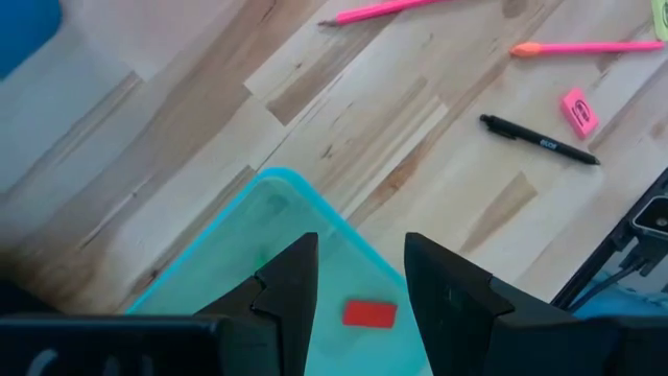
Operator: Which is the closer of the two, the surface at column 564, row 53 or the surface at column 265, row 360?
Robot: the surface at column 265, row 360
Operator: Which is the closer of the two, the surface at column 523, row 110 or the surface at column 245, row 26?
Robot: the surface at column 245, row 26
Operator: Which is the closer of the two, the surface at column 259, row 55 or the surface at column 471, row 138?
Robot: the surface at column 259, row 55
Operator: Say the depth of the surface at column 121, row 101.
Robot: approx. 9.1 in
